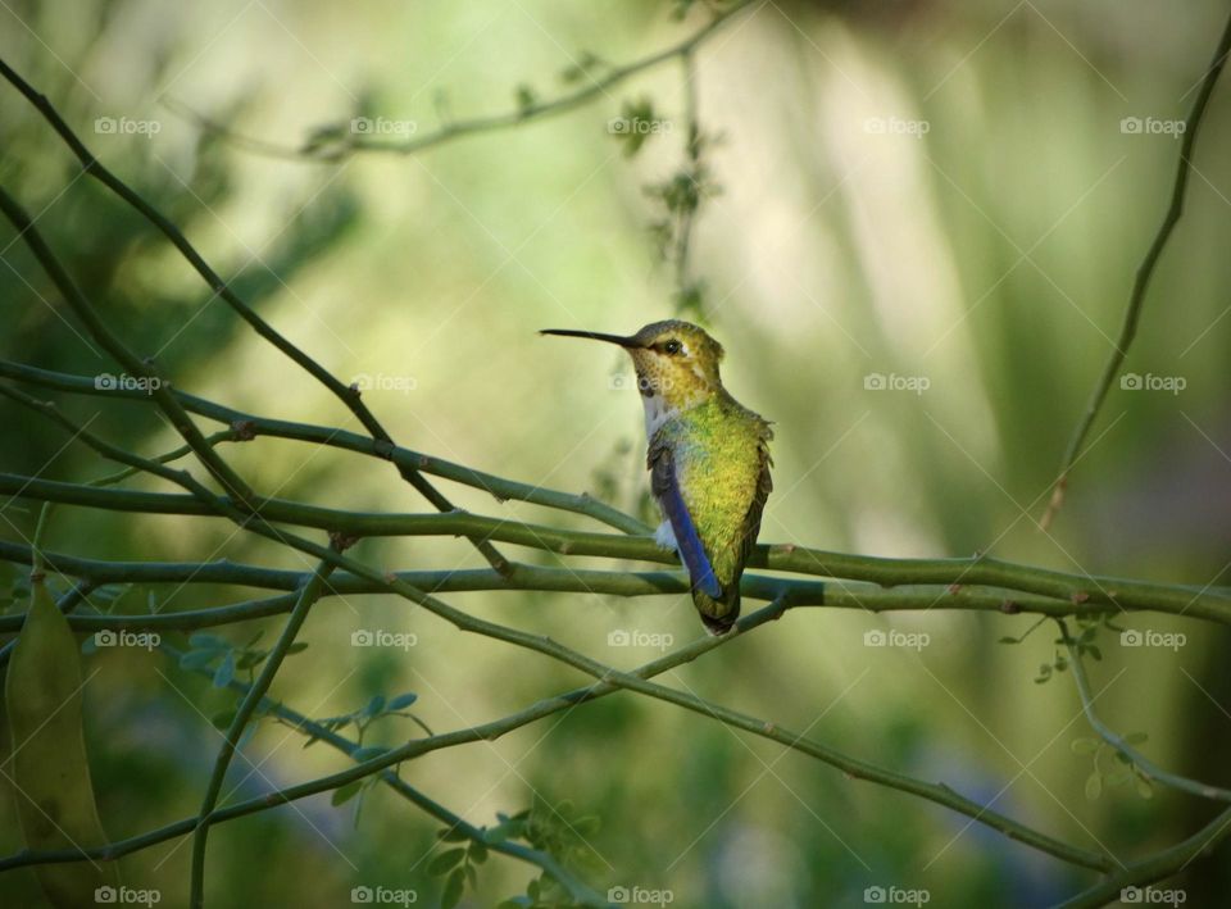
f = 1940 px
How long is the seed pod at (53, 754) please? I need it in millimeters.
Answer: 82 millimeters
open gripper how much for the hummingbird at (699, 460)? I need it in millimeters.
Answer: 36 millimeters
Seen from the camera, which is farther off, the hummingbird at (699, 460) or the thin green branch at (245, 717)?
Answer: the hummingbird
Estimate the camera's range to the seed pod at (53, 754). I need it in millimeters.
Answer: 484 millimeters
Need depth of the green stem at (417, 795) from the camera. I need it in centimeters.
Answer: 51.3 centimeters
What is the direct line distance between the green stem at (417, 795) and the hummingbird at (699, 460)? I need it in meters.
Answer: 0.126 meters
